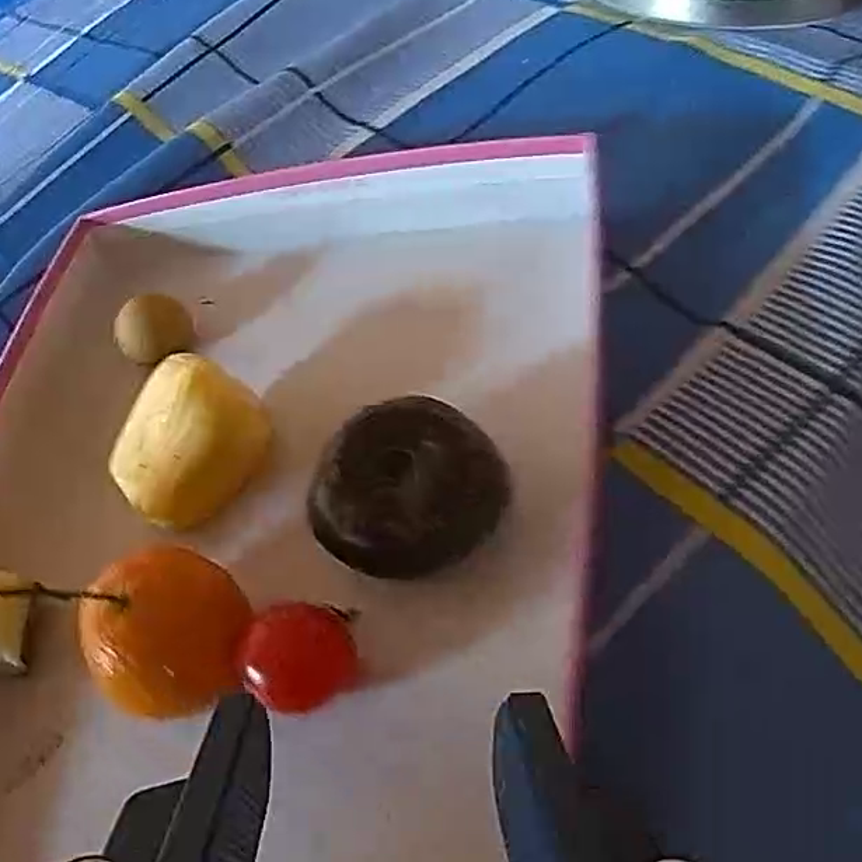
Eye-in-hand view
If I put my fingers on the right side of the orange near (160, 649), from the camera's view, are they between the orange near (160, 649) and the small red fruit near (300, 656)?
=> yes
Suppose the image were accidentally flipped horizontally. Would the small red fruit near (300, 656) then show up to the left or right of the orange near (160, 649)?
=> left
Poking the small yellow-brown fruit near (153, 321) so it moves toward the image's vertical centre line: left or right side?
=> left
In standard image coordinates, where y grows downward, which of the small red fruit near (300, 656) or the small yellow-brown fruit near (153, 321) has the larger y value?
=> the small red fruit
